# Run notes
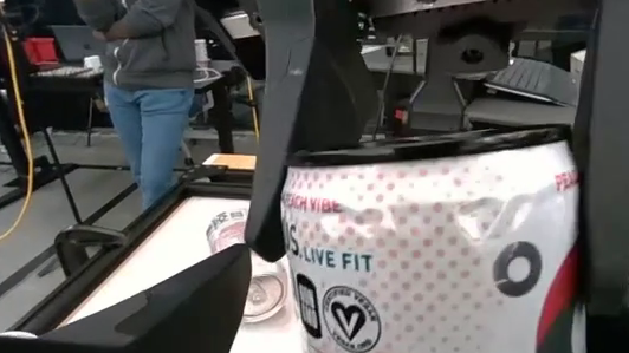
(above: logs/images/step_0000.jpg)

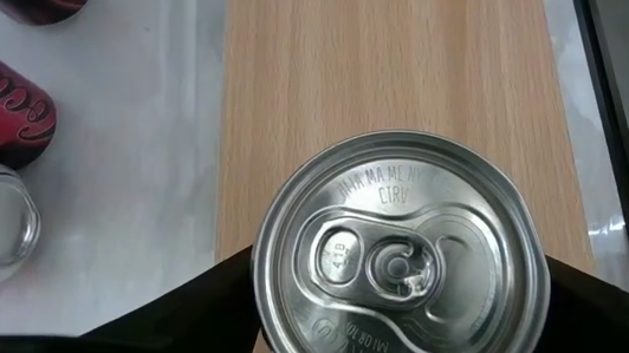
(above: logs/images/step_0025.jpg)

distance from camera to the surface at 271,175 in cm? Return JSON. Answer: {"estimate_cm": 21}
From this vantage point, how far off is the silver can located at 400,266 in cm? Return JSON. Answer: {"estimate_cm": 8}
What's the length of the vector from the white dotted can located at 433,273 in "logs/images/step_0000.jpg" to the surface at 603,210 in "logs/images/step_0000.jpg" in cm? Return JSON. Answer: {"estimate_cm": 3}
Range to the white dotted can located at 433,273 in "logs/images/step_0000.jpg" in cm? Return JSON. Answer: {"estimate_cm": 6}
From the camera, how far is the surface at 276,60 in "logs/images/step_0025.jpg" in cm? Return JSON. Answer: {"estimate_cm": 22}
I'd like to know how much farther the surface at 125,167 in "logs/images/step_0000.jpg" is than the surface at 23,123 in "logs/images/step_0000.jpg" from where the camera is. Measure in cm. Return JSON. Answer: {"estimate_cm": 102}
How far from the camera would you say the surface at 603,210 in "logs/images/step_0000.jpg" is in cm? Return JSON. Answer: {"estimate_cm": 6}
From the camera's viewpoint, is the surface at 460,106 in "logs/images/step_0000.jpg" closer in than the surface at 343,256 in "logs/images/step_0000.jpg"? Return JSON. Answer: {"estimate": false}
